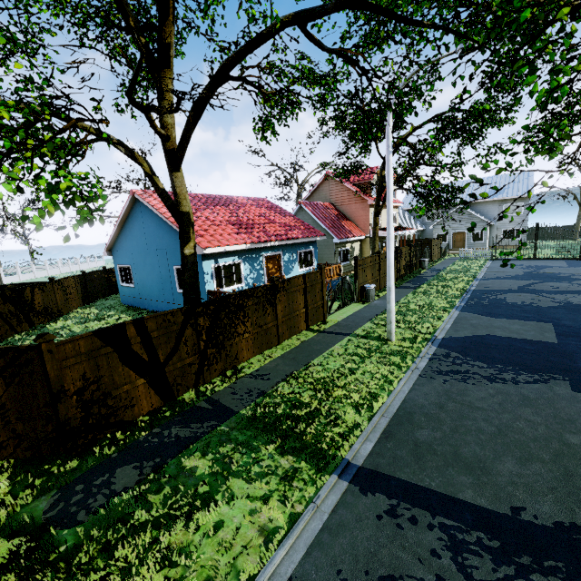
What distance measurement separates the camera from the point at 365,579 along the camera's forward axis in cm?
366

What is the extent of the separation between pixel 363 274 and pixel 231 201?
10131 mm

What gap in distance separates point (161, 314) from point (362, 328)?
821 cm

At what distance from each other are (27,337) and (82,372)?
35.6 feet

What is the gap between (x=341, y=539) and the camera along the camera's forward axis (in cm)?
416

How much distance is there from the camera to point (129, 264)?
723 inches

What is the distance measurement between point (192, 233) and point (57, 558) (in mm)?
7278

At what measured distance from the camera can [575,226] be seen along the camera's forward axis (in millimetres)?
41188

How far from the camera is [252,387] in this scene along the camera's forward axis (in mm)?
8266

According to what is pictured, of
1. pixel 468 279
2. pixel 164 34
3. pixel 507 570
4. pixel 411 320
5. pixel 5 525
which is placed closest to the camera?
pixel 507 570

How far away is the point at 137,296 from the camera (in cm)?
1856

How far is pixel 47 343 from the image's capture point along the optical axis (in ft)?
18.2

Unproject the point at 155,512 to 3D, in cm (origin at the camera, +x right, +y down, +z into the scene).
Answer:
(-219, 361, 473)

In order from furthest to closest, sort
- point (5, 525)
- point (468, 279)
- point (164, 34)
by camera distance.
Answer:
point (468, 279)
point (164, 34)
point (5, 525)

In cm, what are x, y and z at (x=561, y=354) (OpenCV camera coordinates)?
(842, 199, 903)

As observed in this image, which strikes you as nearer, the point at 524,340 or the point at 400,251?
the point at 524,340

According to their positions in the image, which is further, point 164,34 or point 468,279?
point 468,279

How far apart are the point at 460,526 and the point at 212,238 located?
43.0ft

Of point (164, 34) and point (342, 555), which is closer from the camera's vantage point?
point (342, 555)

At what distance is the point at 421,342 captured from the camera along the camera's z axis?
35.3 feet

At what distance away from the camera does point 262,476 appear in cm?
529

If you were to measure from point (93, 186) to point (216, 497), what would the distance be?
6.04 m

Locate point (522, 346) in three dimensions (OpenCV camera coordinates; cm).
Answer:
(783, 189, 981)
